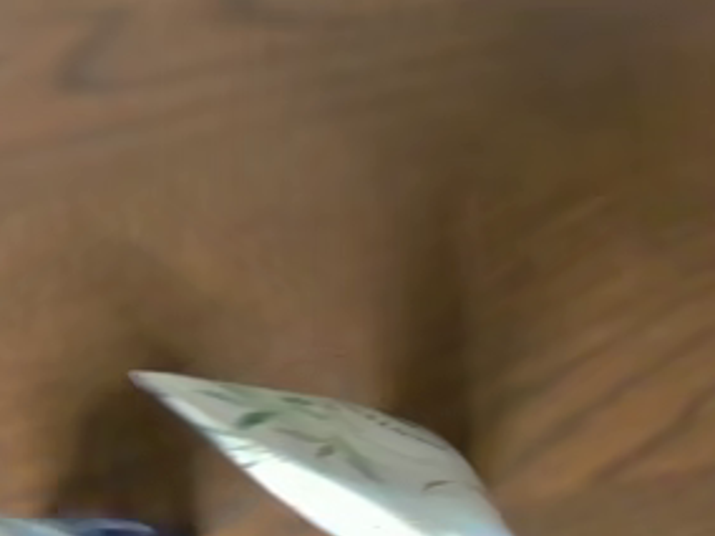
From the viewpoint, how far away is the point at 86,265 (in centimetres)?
39.4

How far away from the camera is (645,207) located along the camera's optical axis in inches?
14.25

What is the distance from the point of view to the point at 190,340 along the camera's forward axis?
374mm

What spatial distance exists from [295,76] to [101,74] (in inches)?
4.15

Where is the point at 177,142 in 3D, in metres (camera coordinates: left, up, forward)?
(0.090, 0.062, 0.407)

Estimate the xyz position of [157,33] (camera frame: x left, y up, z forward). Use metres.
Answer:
(0.105, 0.122, 0.429)

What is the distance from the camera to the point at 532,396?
344 mm

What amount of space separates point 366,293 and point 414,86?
10.3 centimetres

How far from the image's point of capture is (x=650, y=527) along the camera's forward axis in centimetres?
32.2

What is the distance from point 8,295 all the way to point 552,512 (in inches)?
10.80

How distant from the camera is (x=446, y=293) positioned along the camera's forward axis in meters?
0.363

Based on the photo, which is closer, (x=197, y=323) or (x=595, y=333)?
(x=595, y=333)

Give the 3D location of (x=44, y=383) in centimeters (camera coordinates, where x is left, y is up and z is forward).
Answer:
(15.0, -5.5, 37.8)

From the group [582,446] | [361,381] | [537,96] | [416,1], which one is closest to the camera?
[582,446]

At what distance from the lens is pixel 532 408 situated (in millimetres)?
342

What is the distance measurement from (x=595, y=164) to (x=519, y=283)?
63 mm

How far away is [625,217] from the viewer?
36.2cm

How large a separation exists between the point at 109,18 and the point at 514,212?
239 millimetres

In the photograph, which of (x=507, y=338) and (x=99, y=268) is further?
(x=99, y=268)

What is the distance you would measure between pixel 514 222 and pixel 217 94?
0.160 m

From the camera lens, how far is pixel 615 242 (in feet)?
1.179

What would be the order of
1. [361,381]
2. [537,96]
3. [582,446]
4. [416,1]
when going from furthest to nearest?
[416,1]
[537,96]
[361,381]
[582,446]
